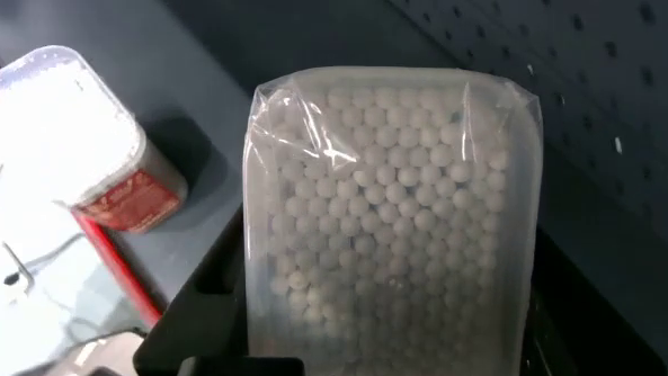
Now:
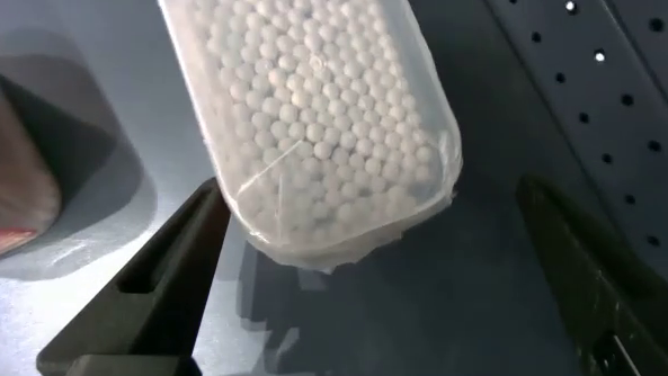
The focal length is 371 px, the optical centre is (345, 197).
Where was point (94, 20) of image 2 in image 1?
[188, 96]
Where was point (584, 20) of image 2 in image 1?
[462, 19]
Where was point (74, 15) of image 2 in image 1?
[178, 96]
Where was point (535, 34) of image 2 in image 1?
[445, 35]
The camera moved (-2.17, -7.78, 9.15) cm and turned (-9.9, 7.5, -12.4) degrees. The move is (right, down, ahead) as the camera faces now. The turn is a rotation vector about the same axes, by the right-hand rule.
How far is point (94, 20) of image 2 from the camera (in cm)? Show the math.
In image 1: (188, 96)
Lens distortion: small
Corrected for the turn = (188, 96) rotated by (9.9, -7.5, 12.4) degrees = (150, -29)
Disparity in x = 150 − 94 = 56 px
Pixels from centre = 150 − 345 = -195 px
Depth = (focal length × move right − pixels from centre × move ahead) ÷ disparity = (371 × (-2.17) − (-195) × 9.15) ÷ 56 = (-805.07 − (-1784.25)) ÷ 56 = 979.18 ÷ 56 = 17.5 cm
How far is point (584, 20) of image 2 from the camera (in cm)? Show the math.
In image 1: (462, 19)
Lens distortion: small
Corrected for the turn = (462, 19) rotated by (9.9, -7.5, 12.4) degrees = (463, -31)
Disparity in x = 463 − 584 = -121 px
Pixels from centre = 463 − 345 = 118 px
Depth = (focal length × move right − pixels from centre × move ahead) ÷ disparity = (371 × (-2.17) − 118 × 9.15) ÷ (-121) = (-805.07 − 1079.7) ÷ (-121) = -1884.77 ÷ (-121) = 15.6 cm
